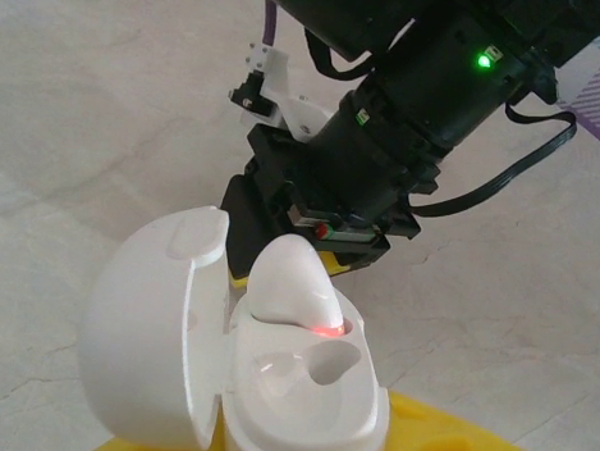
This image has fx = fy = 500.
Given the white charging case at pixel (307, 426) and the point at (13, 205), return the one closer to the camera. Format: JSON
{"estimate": "white charging case at pixel (307, 426)"}
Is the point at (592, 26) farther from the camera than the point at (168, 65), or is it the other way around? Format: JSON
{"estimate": "point at (168, 65)"}
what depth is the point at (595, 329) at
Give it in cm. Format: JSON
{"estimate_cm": 41.4}
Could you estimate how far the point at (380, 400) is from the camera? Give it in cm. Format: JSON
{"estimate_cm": 6.7}
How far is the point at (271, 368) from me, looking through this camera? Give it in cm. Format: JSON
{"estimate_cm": 6.8}
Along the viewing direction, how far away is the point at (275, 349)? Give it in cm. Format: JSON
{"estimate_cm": 7.1}
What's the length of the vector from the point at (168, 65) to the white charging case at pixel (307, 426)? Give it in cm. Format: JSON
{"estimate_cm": 48.0}
